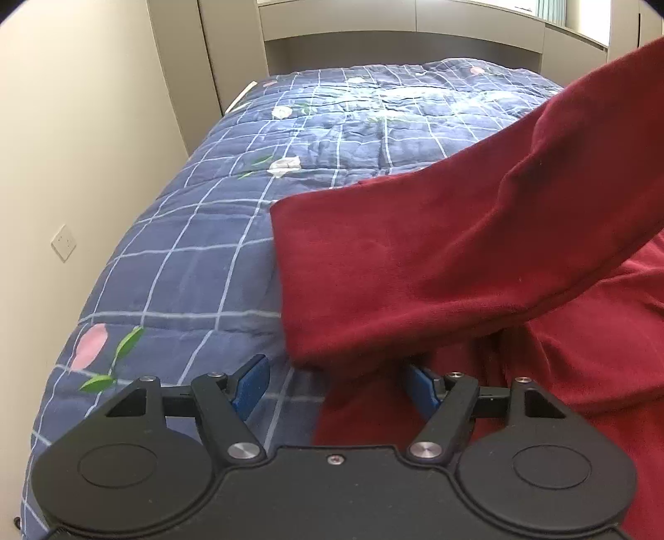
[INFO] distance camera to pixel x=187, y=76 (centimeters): 117
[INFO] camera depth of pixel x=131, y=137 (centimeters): 102
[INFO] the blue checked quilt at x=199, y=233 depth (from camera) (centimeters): 27
